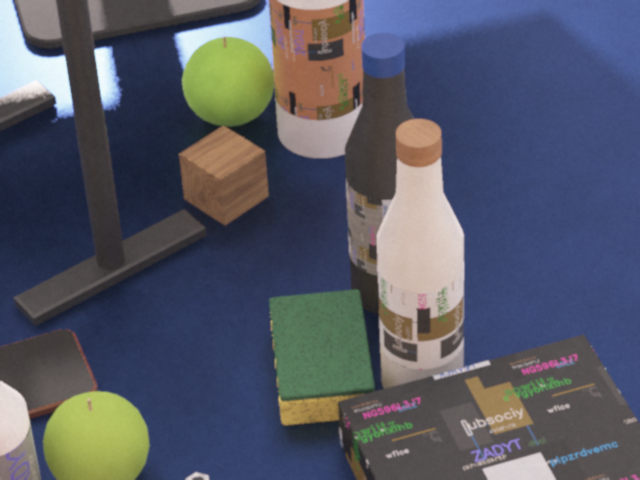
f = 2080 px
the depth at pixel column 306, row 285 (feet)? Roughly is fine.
5
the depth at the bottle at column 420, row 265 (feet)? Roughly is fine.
5
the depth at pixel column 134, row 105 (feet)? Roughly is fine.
6
